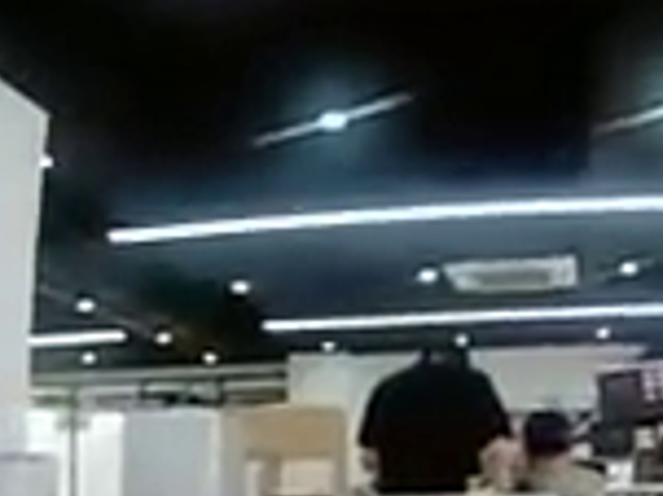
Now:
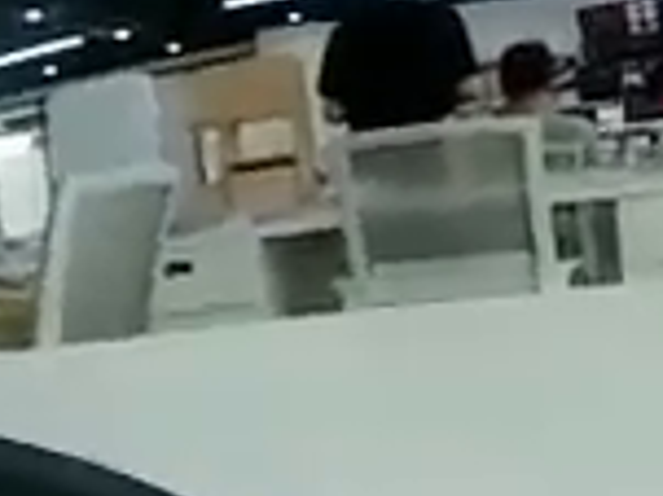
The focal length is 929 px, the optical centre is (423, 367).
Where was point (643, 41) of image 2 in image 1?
[657, 409]
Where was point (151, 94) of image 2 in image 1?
[215, 428]
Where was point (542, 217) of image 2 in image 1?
out of view
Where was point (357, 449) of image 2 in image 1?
out of view
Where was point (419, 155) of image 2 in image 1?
out of view
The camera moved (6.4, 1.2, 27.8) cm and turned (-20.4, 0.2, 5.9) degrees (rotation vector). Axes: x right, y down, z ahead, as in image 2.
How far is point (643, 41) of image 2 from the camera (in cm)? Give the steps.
Same point in image 1: (657, 409)
Lens distortion: too large to triangulate
Estimated depth ≈ 453.4 cm
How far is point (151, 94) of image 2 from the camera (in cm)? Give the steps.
Same point in image 1: (215, 428)
Lens distortion: too large to triangulate
Estimated depth ≈ 199.3 cm
